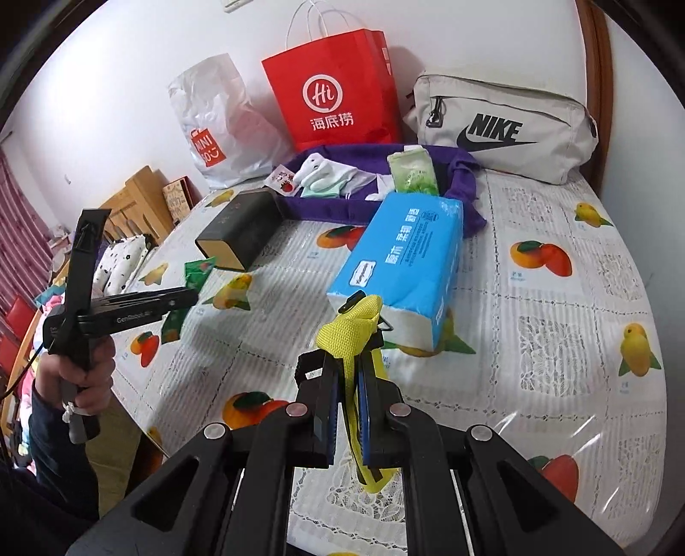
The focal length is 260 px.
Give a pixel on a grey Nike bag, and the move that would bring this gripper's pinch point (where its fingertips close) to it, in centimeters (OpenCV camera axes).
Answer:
[505,128], offset (25.9, -30.6, 18.6)

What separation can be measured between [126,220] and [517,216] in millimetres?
1629

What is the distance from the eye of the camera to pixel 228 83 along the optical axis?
14.78 inches

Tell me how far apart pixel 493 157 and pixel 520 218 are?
14.9 centimetres

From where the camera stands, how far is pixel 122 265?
3.132ft

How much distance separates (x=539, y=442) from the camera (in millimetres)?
137

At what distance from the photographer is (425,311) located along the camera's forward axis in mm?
182

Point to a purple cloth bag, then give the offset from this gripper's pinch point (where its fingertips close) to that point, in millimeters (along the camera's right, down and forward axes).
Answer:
[460, 175], offset (159, -201, 195)

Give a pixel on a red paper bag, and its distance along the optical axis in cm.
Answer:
(338, 89), 39.0 cm

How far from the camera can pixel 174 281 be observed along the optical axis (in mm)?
388

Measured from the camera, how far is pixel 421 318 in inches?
7.25

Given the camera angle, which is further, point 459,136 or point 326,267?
point 459,136

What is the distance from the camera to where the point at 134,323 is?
16.2 centimetres

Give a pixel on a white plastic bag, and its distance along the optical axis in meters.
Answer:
(218, 128), 0.426 meters

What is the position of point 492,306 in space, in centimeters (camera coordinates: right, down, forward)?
(13.9, 1.5, 22.6)

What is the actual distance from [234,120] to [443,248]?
1.651 ft

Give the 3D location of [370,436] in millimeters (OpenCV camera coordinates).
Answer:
(6, 40, 64)

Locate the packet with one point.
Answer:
[196,273]

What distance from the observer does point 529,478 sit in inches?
1.58

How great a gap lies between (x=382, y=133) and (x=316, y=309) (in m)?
0.379

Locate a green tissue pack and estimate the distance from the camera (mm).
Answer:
(413,173), 315 mm

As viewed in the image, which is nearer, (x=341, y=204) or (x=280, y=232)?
(x=341, y=204)

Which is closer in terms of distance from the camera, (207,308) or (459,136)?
(207,308)
